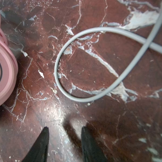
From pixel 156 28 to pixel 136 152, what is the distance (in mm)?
101

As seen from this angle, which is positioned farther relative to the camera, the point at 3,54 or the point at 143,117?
the point at 3,54

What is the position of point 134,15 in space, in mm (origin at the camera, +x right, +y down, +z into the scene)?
(50, -59, 97)

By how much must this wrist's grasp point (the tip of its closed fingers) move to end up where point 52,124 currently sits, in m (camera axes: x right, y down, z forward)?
(-0.018, 0.003, 0.020)

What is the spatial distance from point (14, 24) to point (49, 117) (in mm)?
175

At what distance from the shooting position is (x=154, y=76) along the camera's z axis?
0.293ft

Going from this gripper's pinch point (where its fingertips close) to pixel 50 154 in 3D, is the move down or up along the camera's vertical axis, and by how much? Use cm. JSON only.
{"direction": "down", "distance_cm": 3.7}

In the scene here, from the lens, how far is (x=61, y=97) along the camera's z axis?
113 mm

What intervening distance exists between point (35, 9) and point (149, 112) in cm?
19.5

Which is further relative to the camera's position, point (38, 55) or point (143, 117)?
point (38, 55)

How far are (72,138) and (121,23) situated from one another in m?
0.13

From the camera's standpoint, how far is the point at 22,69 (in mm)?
137

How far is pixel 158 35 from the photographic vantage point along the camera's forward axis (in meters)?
0.09

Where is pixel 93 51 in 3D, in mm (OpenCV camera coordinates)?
(13, -31, 106)

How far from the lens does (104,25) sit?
105mm

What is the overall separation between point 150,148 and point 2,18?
0.981 feet

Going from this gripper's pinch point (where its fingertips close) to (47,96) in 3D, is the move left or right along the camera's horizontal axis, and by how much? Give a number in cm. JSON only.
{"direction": "left", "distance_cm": 2.6}

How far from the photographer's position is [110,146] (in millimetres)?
94

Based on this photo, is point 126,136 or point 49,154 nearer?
point 126,136

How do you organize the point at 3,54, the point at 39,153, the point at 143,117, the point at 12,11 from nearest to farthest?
the point at 39,153 < the point at 143,117 < the point at 3,54 < the point at 12,11

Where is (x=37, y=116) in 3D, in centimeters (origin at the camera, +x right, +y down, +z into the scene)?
(-6.2, 4.7, 12.1)

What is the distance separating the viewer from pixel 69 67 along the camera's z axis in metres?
0.11

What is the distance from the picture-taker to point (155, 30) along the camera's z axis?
0.09m

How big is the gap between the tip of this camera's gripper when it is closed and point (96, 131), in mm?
34

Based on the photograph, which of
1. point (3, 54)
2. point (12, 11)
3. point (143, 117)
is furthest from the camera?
point (12, 11)

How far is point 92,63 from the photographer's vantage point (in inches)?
4.13

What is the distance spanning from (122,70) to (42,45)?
0.362 ft
